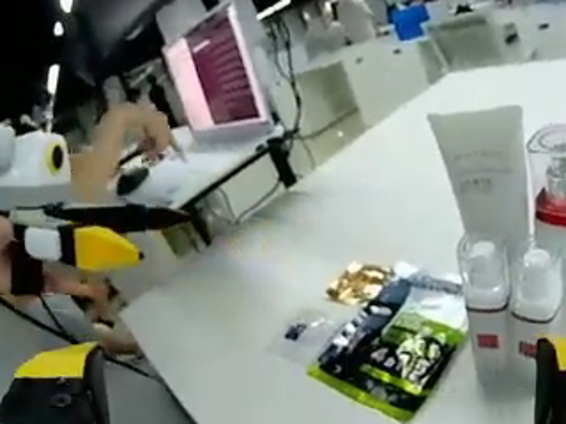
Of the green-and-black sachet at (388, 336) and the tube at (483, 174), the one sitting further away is the green-and-black sachet.
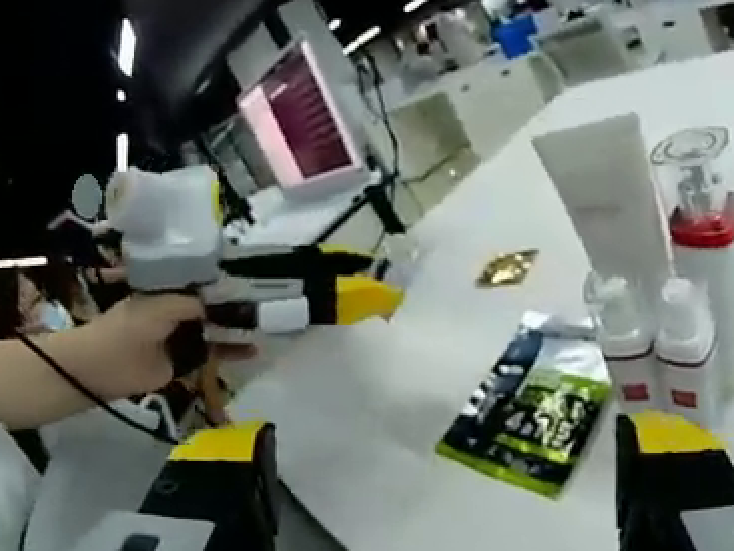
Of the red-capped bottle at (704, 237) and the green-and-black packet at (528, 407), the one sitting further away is the green-and-black packet.
